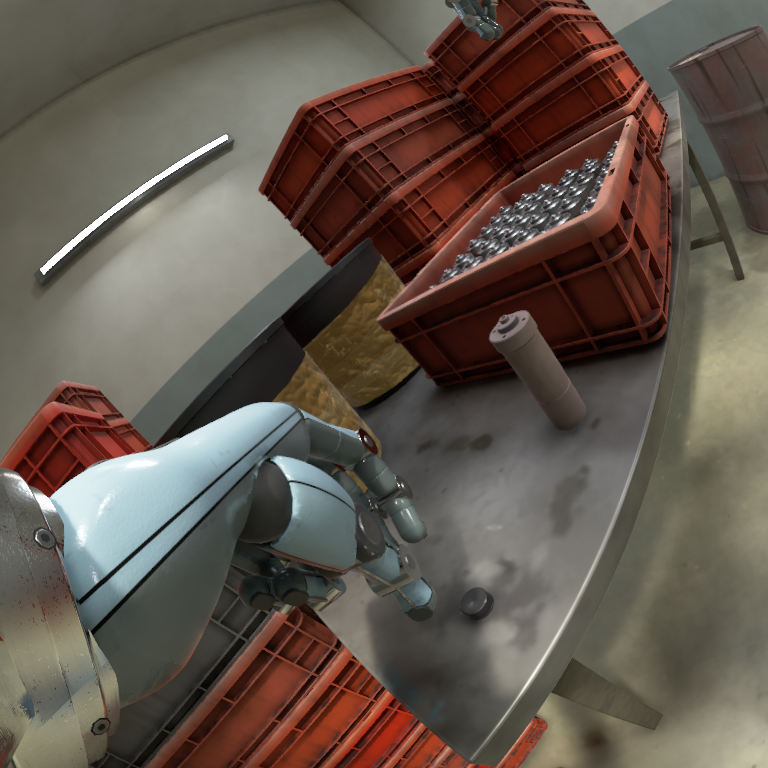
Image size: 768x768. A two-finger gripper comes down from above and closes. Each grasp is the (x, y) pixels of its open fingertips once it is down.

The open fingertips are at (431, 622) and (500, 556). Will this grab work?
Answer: No

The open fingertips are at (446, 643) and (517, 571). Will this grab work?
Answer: Yes

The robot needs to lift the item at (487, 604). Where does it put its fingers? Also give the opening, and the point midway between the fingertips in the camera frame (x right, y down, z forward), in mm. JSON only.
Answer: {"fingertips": [[457, 630], [499, 578]], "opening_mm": 41, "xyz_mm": [57, 134, 205]}

